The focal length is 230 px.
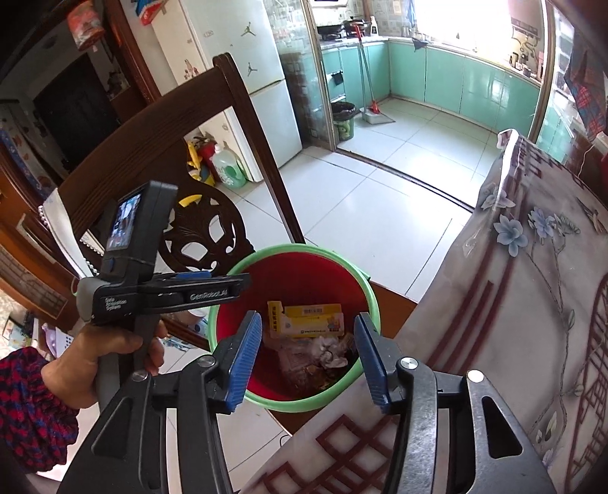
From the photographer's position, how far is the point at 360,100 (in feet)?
5.75

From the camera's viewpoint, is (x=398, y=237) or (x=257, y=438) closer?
(x=257, y=438)

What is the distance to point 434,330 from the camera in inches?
7.42

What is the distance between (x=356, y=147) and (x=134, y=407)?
6.077 feet

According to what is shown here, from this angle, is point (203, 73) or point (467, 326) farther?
point (203, 73)

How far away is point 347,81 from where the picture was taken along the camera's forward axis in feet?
5.14

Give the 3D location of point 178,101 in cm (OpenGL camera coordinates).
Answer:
(-19.1, 23.4, -25.9)

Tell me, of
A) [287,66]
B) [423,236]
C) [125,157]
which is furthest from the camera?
[287,66]

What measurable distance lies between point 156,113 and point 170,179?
0.11 m

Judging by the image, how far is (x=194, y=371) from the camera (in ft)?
0.23

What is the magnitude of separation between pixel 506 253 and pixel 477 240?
0.04 m

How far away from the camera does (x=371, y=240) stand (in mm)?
1145

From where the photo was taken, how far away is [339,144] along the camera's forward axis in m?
1.67

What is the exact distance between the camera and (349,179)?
1.43m

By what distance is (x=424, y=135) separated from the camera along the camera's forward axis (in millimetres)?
1603

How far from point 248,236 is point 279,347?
3.270ft

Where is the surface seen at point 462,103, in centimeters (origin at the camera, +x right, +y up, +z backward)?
(159.3, 154.1, -158.7)
